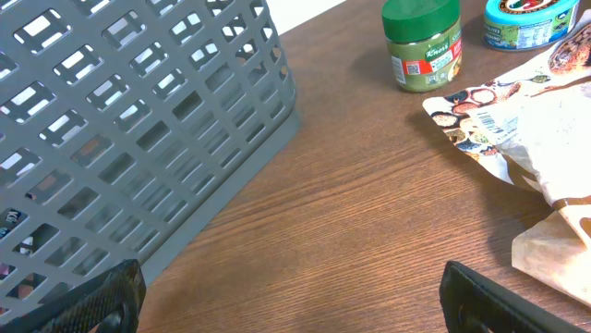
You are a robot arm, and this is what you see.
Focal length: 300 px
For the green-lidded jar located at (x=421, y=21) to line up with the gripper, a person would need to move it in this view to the left.
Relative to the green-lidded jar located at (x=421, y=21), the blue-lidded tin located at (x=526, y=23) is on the right in the image.
